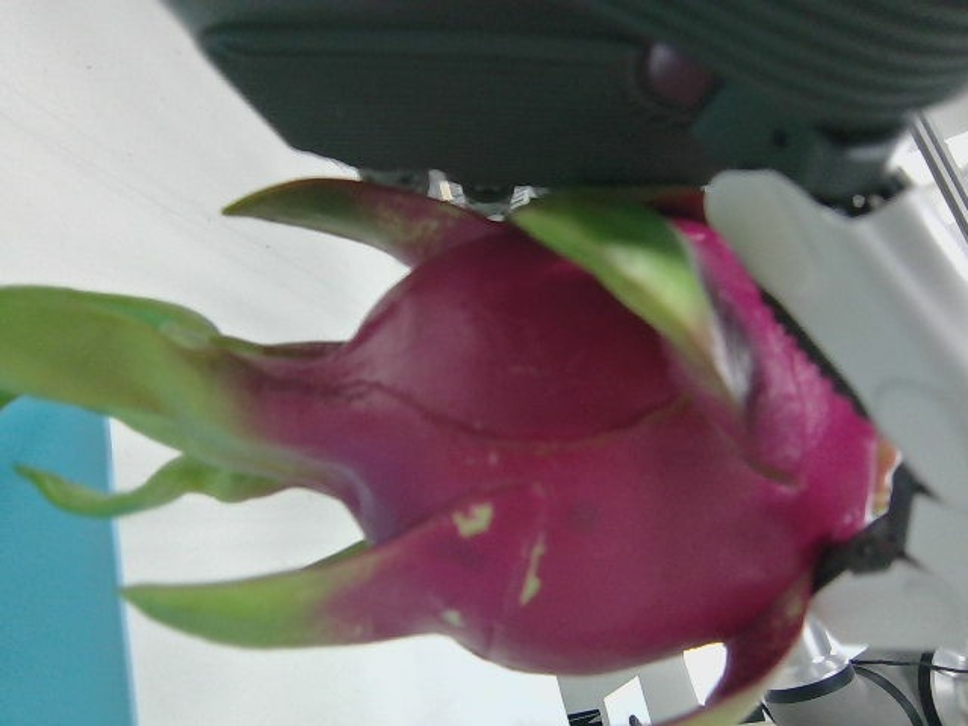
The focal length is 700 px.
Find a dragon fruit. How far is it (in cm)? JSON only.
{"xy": [596, 469], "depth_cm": 11.3}
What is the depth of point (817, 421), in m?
0.110
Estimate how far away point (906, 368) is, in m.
0.081
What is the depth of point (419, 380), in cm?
11.9
